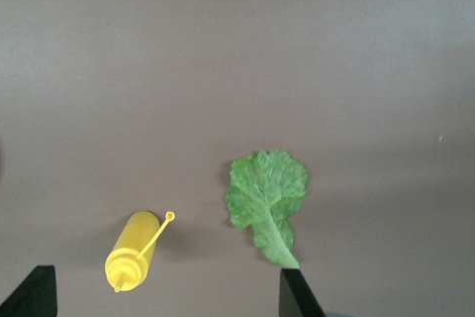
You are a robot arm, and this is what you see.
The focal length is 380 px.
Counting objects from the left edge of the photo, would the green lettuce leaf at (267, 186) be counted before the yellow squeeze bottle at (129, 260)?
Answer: no
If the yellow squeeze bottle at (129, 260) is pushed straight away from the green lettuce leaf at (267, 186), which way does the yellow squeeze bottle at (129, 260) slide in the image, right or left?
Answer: left
